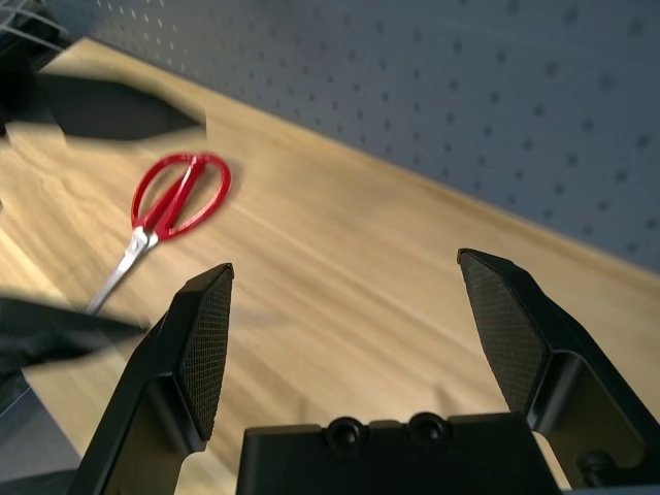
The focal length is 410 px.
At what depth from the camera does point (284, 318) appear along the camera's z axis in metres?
0.313

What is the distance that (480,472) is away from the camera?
0.185 feet

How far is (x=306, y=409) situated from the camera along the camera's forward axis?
0.278 meters

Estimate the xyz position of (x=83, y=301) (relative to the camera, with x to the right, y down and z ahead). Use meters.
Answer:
(-0.211, 0.048, 0.352)

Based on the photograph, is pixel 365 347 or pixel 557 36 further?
pixel 365 347

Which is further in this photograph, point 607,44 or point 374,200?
point 374,200

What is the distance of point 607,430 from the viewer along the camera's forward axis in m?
0.070

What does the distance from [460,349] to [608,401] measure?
224 mm

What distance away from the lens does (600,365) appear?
0.244 feet

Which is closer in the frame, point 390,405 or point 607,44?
point 607,44

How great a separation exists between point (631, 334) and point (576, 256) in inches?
2.49

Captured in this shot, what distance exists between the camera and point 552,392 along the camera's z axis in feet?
0.273

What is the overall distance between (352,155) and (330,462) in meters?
0.340

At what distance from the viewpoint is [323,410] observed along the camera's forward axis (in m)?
0.277

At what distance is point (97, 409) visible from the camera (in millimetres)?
298

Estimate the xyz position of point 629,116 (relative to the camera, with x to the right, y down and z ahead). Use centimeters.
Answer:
(16.3, -7.0, 21.5)

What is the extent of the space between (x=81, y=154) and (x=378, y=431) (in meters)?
0.500
